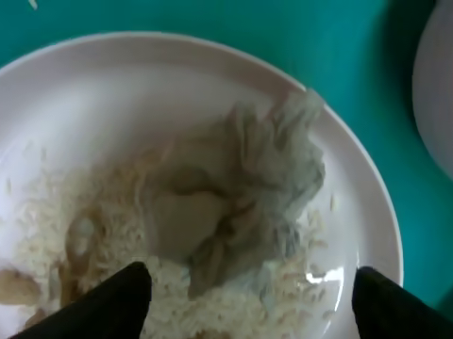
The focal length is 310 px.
fingertip-to-white bowl at pixel x=95, y=98 distance (centimeters) = 9
